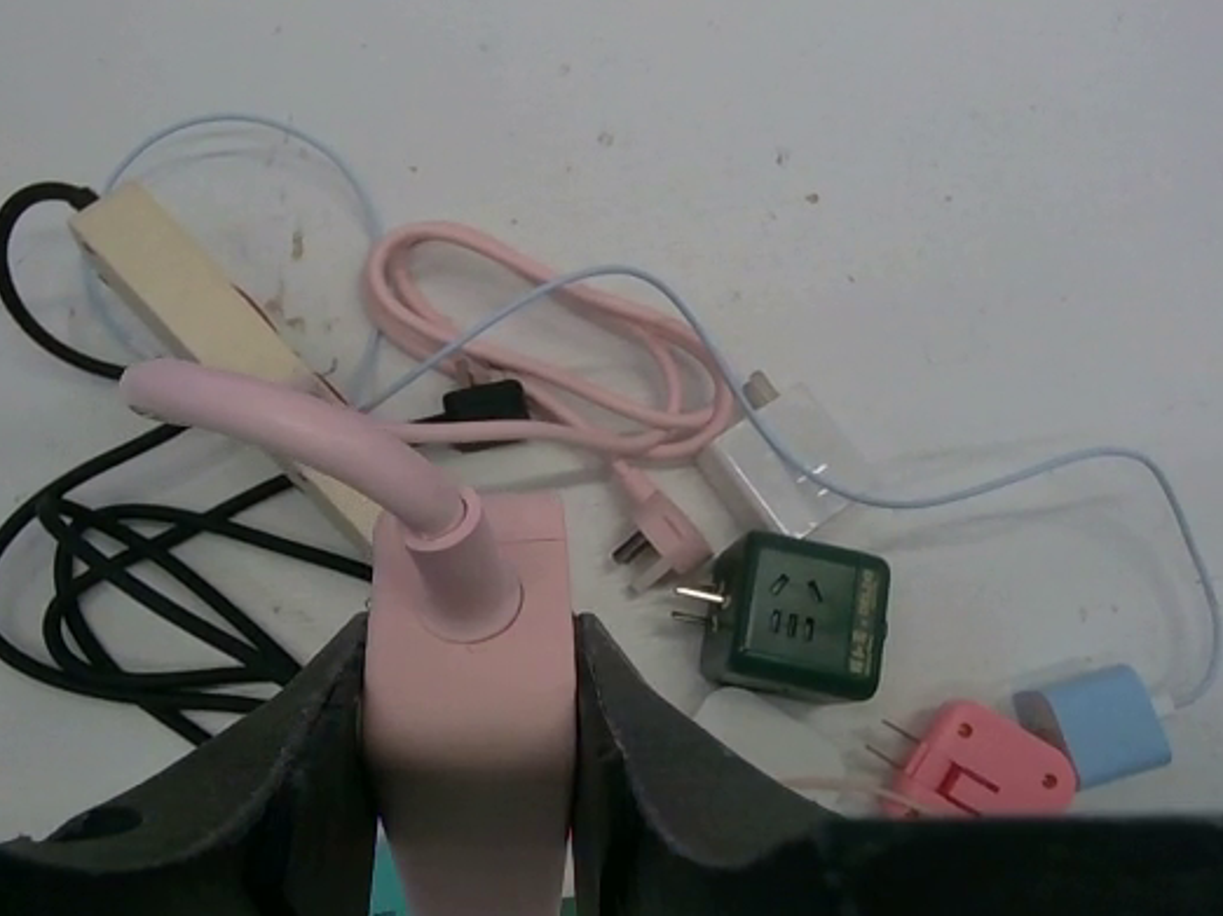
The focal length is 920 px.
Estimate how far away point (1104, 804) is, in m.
0.382
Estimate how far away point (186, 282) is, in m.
0.329
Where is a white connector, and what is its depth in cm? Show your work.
Pixel: (781, 500)
Edges: (724, 503), (829, 417)
Size in the image = sqrt((829 - 724)^2 + (503 - 417)^2) = 136 px
Actual size ≈ 5.9 cm
Depth = focal length * actual size / size in the image = 920 * 5.9 / 136 = 39.9 cm
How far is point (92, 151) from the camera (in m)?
0.442
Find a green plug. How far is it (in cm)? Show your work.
Pixel: (795, 607)
Edges: (768, 691), (795, 541)
Size in the image = sqrt((795 - 768)^2 + (691 - 541)^2) = 152 px
Actual size ≈ 5.7 cm
Depth = focal length * actual size / size in the image = 920 * 5.7 / 152 = 34.5 cm
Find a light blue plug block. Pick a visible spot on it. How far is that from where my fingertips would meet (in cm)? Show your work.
Where the fingertips would meet: pixel (482, 625), depth ≈ 14.8 cm
Light blue plug block: pixel (1097, 718), depth ≈ 36.5 cm
Forward = object depth - fingertip depth = 36.5 - 14.8 = 21.7 cm
Right of the fingertips ≈ 23.6 cm
Down from the fingertips ≈ 7.4 cm
Total distance = sqrt(forward^2 + right^2 + down^2) = sqrt(21.7^2 + 23.6^2 + 7.4^2) = 32.9 cm
